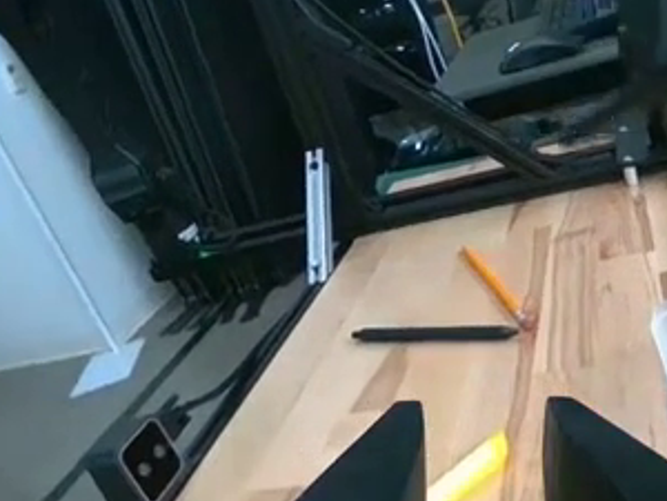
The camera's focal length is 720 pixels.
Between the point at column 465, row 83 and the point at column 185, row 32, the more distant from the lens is the point at column 185, row 32.
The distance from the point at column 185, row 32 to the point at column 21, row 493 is 193 centimetres.
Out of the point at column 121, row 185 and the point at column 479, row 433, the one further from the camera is the point at column 121, row 185.
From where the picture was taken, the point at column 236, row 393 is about 58 centimetres away.
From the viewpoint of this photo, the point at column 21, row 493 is 260 centimetres away.
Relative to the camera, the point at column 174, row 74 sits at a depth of 326 centimetres.
